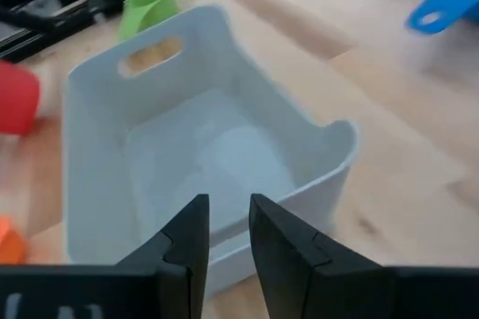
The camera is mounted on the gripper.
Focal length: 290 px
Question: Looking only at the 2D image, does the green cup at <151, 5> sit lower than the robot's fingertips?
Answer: no

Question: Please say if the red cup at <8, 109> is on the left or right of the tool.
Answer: left

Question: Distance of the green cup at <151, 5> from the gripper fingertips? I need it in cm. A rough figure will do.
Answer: around 37 cm

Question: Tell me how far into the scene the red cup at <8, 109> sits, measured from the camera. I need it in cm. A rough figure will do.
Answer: around 33 cm

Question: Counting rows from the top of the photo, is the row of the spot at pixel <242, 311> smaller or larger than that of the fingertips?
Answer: larger

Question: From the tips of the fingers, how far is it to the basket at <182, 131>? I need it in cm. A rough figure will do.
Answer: around 17 cm

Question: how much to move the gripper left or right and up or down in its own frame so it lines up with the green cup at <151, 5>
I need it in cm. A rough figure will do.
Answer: 8 cm to the left and 11 cm up

